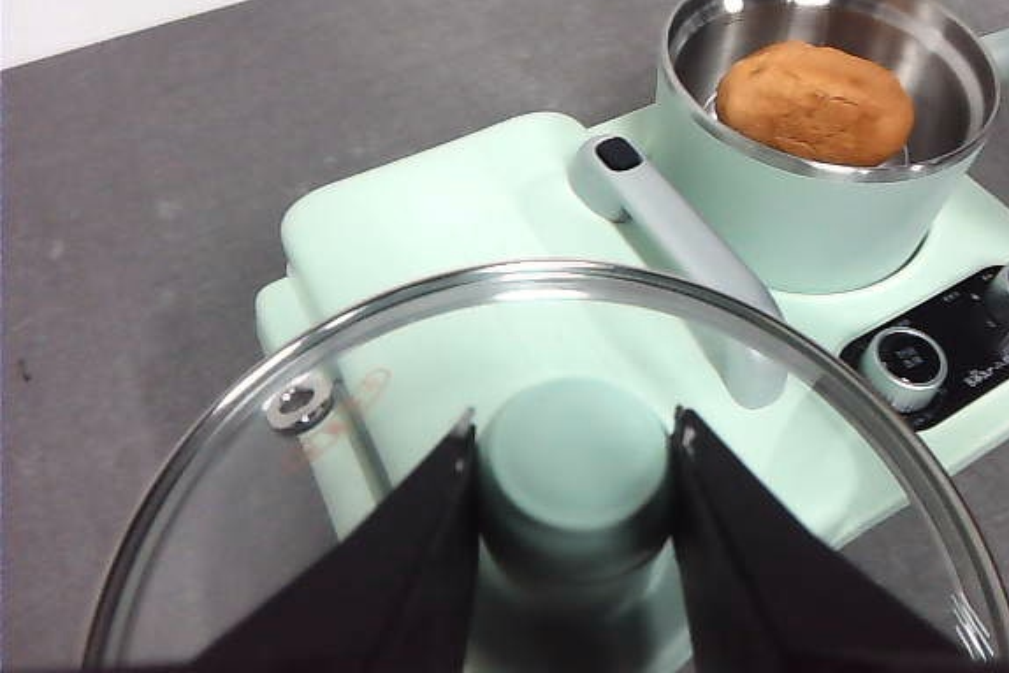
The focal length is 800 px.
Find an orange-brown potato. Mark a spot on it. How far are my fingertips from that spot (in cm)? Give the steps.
Where the fingertips would meet: at (581, 444), depth ~ 12.3 cm
Orange-brown potato: at (813, 106), depth ~ 36.9 cm
Ahead = object depth - fingertip depth = 36.9 - 12.3 = 24.6 cm
Right of the fingertips ~ 10.8 cm
Down from the fingertips ~ -9.7 cm
Straight-line distance = sqrt(ahead**2 + right**2 + down**2) = sqrt(24.6**2 + 10.8**2 + (-9.7)**2) = 28.6 cm
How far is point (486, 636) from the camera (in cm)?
11.5
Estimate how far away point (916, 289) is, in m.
0.399
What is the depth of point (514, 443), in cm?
10.8
